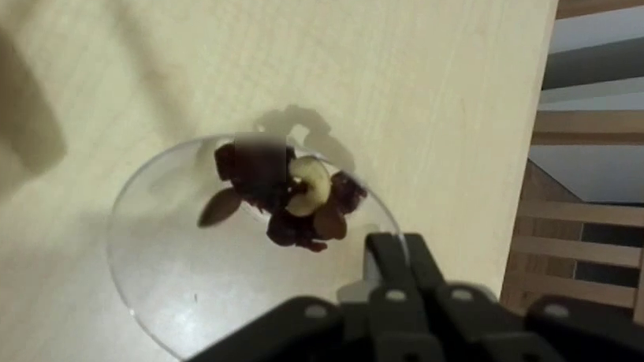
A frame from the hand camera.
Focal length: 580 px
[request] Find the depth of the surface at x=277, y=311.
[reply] 4.7in
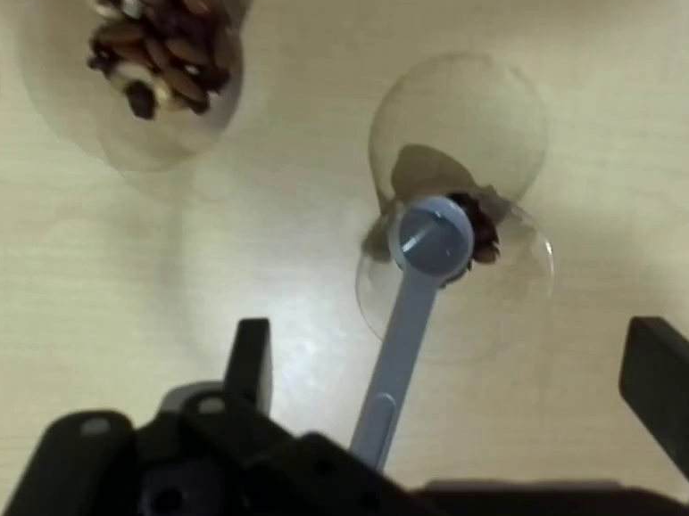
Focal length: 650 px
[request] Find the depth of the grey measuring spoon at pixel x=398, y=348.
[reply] 12.1in
